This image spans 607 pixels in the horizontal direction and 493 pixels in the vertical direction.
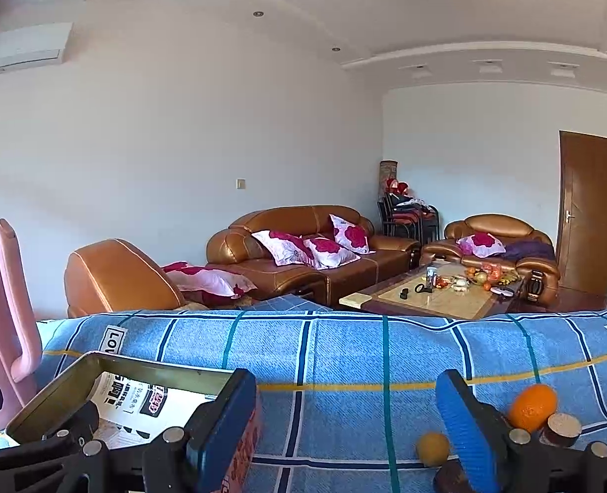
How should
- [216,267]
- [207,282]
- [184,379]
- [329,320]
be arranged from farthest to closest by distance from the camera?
[216,267] → [207,282] → [329,320] → [184,379]

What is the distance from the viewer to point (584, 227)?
2650mm

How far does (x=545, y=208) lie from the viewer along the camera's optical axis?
2978 mm

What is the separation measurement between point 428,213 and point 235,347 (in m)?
3.902

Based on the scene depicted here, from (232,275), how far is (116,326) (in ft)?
4.044

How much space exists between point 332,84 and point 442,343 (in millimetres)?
3883

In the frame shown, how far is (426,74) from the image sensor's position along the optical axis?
3.524 m

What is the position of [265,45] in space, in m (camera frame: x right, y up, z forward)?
(-0.467, 2.129, 2.698)

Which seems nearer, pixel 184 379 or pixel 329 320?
pixel 184 379

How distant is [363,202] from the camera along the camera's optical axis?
13.389 ft

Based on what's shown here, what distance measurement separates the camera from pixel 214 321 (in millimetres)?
318

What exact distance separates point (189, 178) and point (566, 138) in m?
4.335

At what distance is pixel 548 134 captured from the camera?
2840mm

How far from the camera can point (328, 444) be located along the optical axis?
0.660 ft

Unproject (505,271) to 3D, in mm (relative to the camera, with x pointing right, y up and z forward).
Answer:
(1432, -135, 1831)

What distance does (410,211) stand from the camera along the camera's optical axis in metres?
3.693

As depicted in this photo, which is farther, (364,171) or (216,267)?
(364,171)

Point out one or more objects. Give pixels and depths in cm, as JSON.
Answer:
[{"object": "dark fruit", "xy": [455, 487], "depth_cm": 12.5}, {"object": "small yellow fruit", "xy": [433, 448], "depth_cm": 16.5}]
